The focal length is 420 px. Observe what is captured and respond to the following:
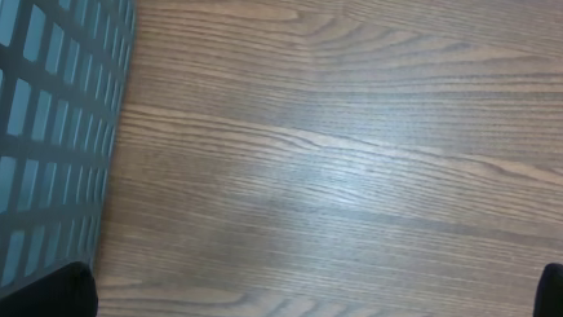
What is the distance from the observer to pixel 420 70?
0.429 m

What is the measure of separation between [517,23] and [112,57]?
410 mm

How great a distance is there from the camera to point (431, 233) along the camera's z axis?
1.366ft

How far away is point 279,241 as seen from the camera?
0.413 metres

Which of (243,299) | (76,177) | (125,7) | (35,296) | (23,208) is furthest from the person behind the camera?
(243,299)

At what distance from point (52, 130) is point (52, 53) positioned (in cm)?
4.3

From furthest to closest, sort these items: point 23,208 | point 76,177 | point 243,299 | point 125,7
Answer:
point 243,299, point 125,7, point 76,177, point 23,208

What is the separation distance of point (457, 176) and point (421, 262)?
0.094 m

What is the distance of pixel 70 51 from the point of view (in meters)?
0.253

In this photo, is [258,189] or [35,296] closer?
[35,296]

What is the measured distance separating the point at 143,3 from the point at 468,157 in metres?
0.368

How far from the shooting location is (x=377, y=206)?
0.417 meters

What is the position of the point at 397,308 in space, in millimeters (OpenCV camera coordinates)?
(114, 147, 411)

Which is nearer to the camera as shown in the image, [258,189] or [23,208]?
[23,208]

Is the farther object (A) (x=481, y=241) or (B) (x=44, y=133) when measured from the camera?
(A) (x=481, y=241)

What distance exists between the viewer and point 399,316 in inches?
16.14

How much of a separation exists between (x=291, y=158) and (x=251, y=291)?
0.133m

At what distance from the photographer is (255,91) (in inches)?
16.65

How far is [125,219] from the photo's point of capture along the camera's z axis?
1.352ft

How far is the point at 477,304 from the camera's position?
0.413 meters

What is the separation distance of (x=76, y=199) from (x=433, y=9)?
383mm

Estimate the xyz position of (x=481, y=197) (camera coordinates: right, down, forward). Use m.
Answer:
(0.206, 0.040, 0.420)

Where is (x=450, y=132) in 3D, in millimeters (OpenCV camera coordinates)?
(176, -27, 424)
